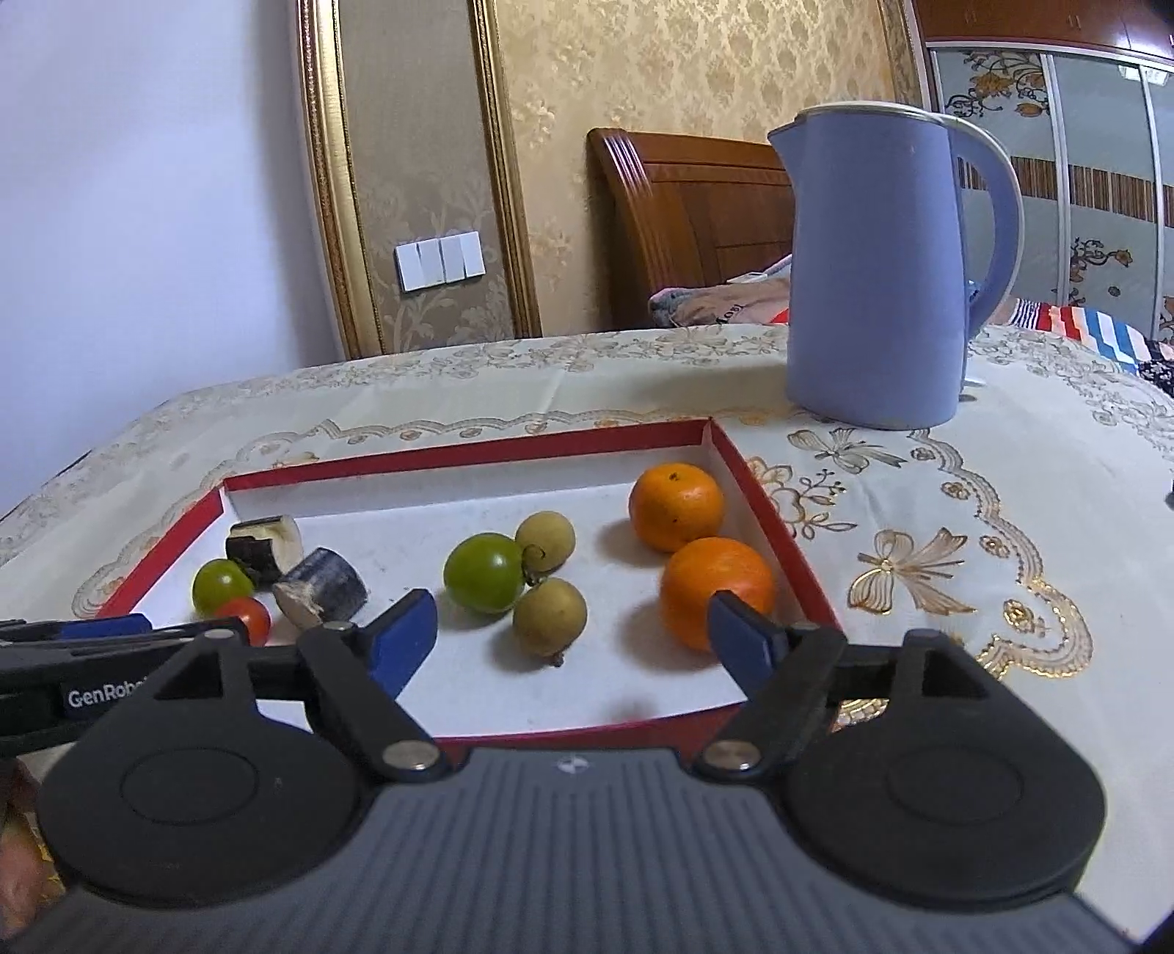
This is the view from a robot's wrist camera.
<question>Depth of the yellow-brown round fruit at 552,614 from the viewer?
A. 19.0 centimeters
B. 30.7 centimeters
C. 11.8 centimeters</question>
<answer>A.</answer>
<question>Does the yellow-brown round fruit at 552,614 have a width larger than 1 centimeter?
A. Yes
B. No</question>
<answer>A.</answer>
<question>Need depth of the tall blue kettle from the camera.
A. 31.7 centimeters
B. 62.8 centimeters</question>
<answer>A.</answer>
